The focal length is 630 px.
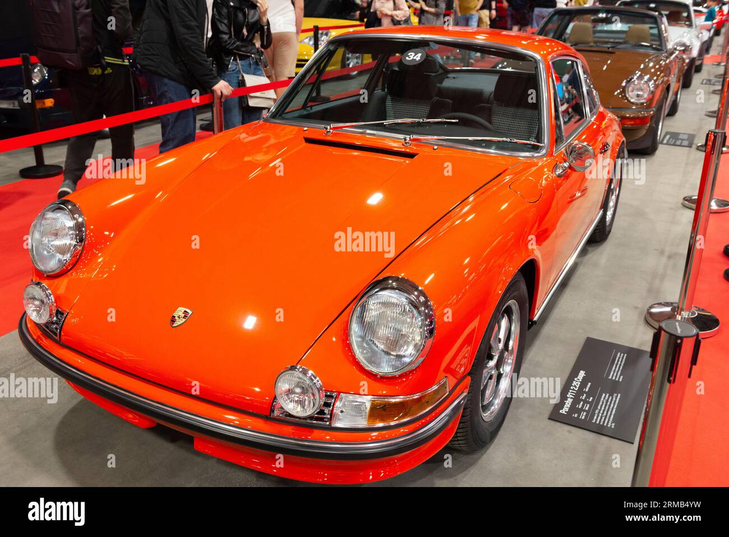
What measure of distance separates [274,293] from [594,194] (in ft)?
7.18

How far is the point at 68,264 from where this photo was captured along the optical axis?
232 centimetres

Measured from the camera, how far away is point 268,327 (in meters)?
1.98

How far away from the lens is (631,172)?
20.5ft

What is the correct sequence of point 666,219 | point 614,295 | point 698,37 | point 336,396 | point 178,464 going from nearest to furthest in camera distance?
point 336,396
point 178,464
point 614,295
point 666,219
point 698,37

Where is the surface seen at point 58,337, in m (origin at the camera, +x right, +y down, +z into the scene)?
(-1.05, 0.24, 2.18)

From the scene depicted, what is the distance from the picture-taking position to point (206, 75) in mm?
4121

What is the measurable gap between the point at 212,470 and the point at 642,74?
17.9ft

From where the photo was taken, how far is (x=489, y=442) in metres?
2.48

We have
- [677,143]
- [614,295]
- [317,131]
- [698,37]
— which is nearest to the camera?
[317,131]

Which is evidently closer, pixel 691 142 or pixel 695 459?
pixel 695 459

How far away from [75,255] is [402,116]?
1.69 m

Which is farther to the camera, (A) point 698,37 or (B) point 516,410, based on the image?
(A) point 698,37

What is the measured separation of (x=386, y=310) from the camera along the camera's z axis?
1.88 metres

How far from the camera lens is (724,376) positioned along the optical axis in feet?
9.84

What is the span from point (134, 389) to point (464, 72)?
2472 millimetres

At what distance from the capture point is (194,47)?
402cm

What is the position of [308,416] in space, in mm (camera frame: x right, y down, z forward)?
(-162, 423, 1814)

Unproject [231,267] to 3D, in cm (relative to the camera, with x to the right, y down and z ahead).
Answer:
(-47, 0, 221)

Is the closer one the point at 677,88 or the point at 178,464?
the point at 178,464

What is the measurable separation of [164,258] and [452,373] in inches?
44.0

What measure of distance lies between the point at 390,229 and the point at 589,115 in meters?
2.03

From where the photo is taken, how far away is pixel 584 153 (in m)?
2.78
